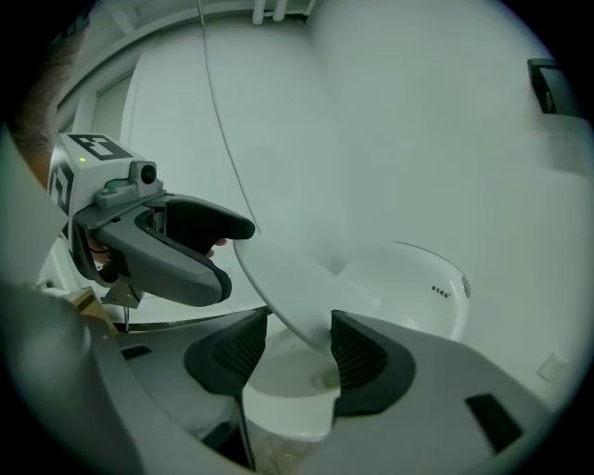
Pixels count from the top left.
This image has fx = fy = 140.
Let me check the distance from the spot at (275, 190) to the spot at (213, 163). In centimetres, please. 42.0 cm.
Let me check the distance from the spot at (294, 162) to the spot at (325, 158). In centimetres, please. 22.8 cm.
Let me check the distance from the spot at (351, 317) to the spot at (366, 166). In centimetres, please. 86.8 cm.
